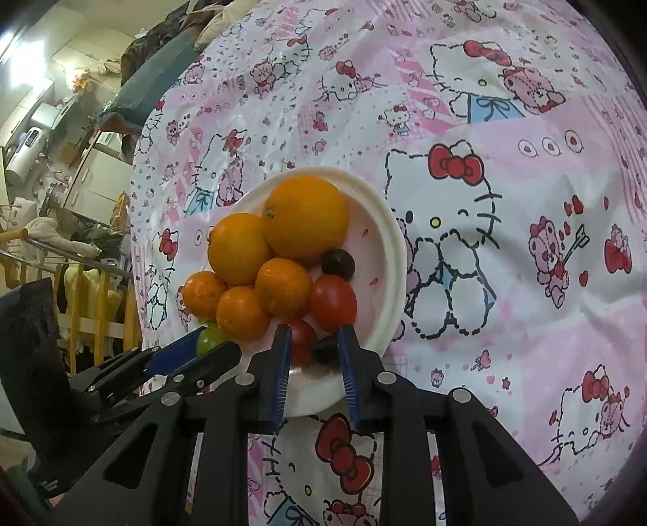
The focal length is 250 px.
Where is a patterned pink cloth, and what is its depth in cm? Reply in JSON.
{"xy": [497, 125], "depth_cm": 12.0}
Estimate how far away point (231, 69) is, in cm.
35.1
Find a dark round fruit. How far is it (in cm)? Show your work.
Location: (338, 261)
Edge pixels: (323, 258), (355, 268)
Apparent span = √((355 - 323)² + (268 - 258)²) = 34 px
Physical span ≈ 2.2 cm
Depth = focal length × physical span / apparent span = 250 × 2.2 / 34 = 16.2 cm
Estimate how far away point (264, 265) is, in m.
0.172
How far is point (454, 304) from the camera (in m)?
0.124
